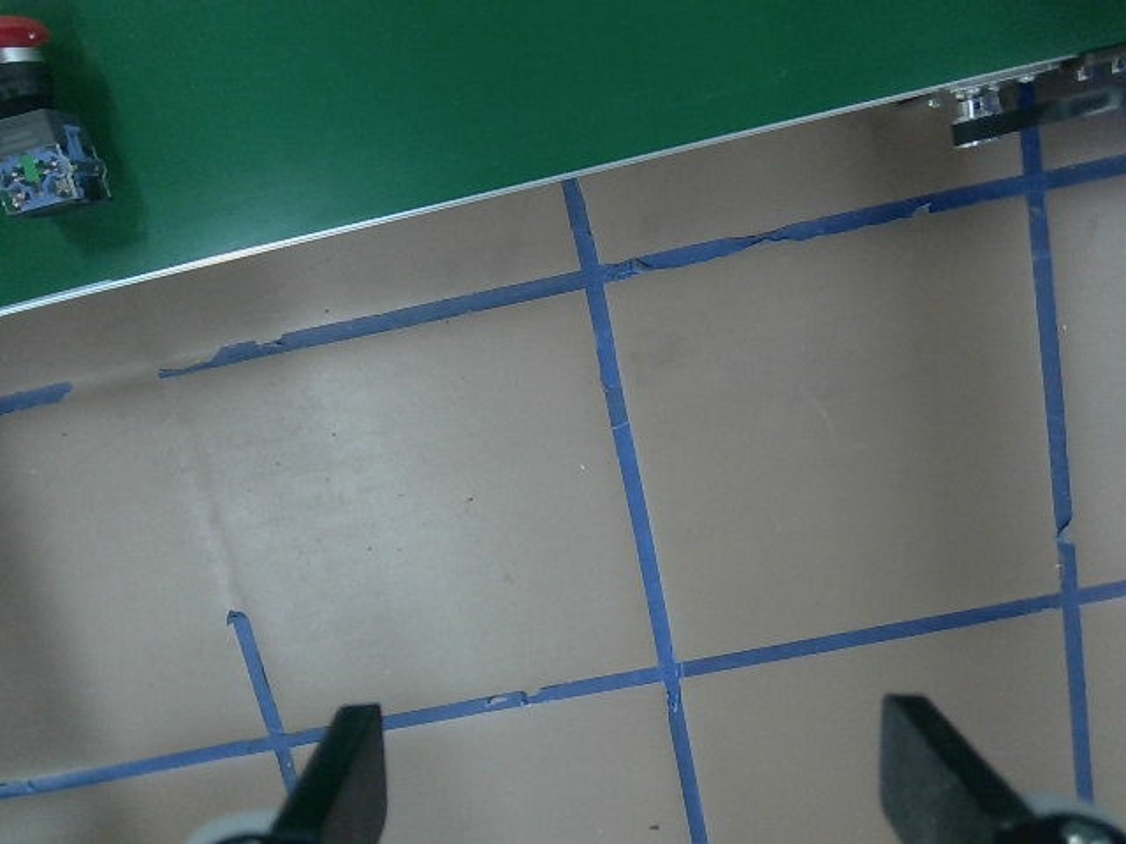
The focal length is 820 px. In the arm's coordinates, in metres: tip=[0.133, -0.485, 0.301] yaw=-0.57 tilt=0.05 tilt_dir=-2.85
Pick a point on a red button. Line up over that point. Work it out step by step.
Red button: pixel (18, 30)
Going straight down, the gripper lands at: (604, 445)
Gap right in the image ~ -0.247 m
Gap up in the image ~ 0.203 m
Image right, in the arm's axes = (cos(yaw), sin(yaw)) = (cos(-0.57), sin(-0.57)) = (0.842, -0.540)
Image up, in the arm's axes = (-sin(yaw), cos(yaw)) = (0.540, 0.842)
Move = gap right * image right + gap up * image up = -0.247 * (0.842, -0.540) + 0.203 * (0.540, 0.842) = (-0.098, 0.304) m
New position = tip + move = (0.133, -0.485) + (-0.098, 0.304) = (0.035, -0.181) m
Distance to move = sqrt((-0.098)**2 + 0.304**2) = 0.319 m
Lined up already (within 0.02 m)? 0.319 >= 0.02, so no
